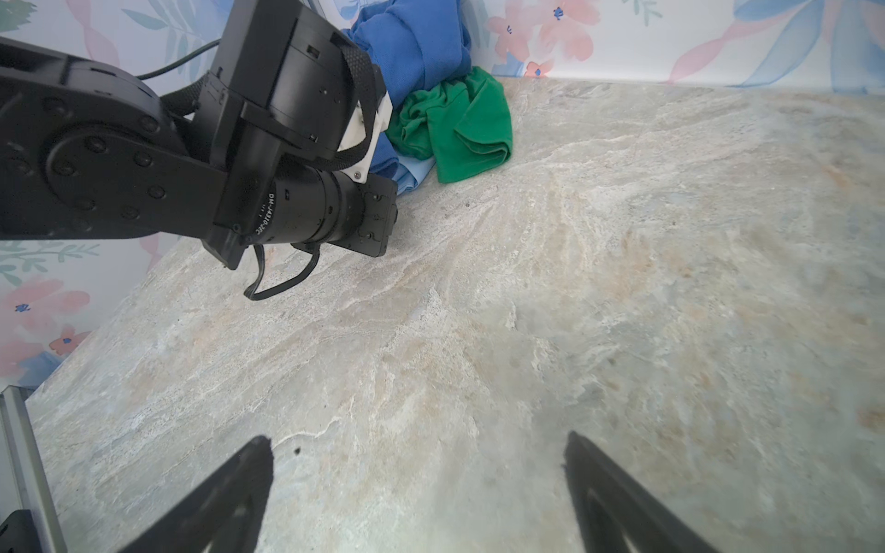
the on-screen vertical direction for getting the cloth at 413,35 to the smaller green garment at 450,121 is down
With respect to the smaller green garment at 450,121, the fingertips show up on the left side of the frame.
